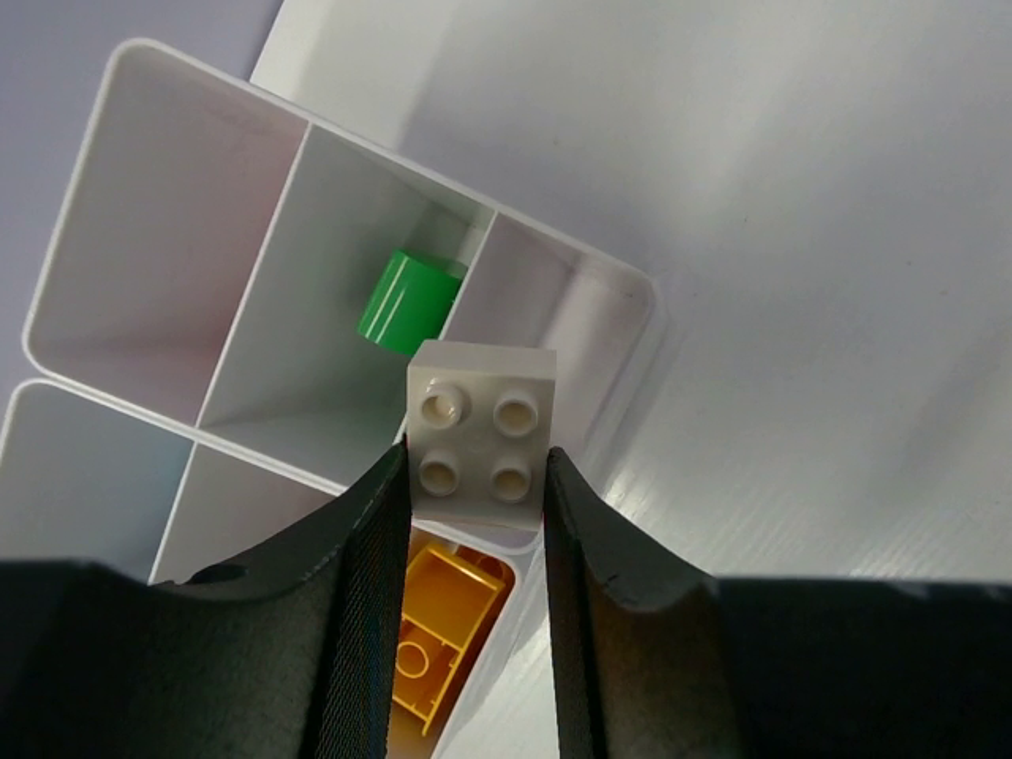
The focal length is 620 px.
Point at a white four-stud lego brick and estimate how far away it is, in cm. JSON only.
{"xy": [483, 432], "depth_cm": 13.9}
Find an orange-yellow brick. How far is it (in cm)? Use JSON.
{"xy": [435, 638], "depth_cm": 21.4}
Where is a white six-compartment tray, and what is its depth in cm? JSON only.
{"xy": [147, 59], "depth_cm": 16.1}
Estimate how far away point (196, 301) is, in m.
0.22
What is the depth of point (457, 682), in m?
0.21
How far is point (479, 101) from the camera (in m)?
0.27
